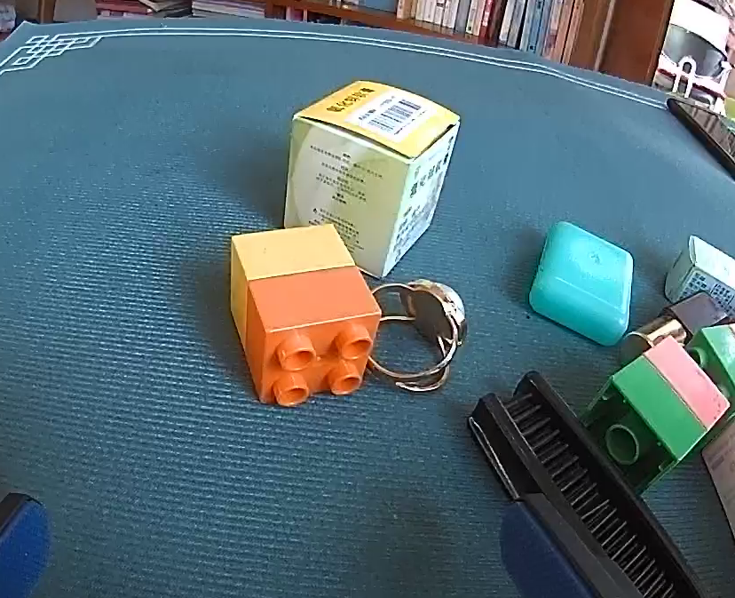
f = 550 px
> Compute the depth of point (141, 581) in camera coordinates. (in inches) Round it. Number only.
4
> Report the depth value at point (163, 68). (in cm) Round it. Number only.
32
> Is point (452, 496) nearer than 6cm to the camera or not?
No.
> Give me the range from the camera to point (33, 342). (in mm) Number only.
150
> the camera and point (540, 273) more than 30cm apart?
No.
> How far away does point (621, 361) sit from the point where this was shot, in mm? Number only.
186
